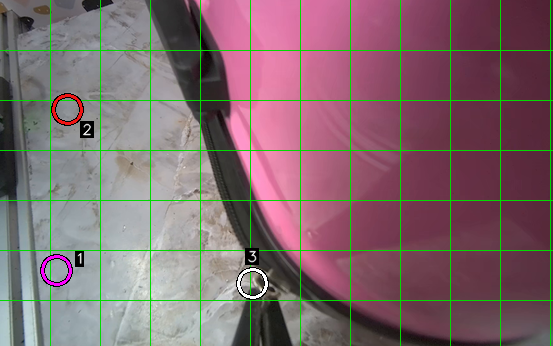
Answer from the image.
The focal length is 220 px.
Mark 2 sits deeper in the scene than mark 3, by 8.7 cm.
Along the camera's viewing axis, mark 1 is 18.3 cm out.
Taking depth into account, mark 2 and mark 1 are 20.4 cm apart.
